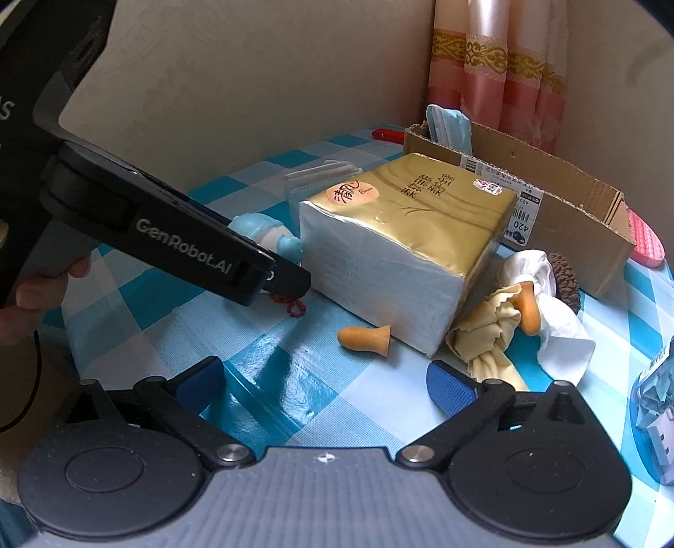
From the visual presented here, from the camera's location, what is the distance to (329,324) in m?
0.180

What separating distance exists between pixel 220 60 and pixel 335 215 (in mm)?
256

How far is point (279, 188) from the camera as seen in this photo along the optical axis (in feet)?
1.012

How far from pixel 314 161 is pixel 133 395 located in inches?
13.71

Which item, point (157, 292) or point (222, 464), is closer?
point (222, 464)

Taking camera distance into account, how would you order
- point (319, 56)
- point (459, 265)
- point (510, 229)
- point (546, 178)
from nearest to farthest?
point (459, 265) → point (510, 229) → point (546, 178) → point (319, 56)

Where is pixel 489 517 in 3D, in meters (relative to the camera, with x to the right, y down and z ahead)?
(0.026, 0.036, 0.035)

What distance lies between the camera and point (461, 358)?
0.153 metres

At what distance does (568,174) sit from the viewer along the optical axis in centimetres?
25.7

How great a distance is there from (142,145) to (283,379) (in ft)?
0.866

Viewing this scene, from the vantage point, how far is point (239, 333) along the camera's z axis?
0.173m

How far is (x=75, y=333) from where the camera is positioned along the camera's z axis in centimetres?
16.3

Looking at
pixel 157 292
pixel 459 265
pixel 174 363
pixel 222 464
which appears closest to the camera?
pixel 222 464

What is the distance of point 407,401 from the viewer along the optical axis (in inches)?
5.65

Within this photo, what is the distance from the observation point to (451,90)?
515 millimetres

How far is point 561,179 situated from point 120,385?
0.437m

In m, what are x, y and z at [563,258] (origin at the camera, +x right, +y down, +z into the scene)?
(0.161, -0.021, 0.169)

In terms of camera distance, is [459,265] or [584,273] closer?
[459,265]

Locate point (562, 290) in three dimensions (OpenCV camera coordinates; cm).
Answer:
(15.3, 0.1, 16.2)

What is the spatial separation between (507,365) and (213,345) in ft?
0.534

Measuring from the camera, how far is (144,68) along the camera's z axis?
20.0 centimetres

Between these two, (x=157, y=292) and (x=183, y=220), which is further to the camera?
(x=157, y=292)

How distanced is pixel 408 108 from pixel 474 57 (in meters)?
0.193
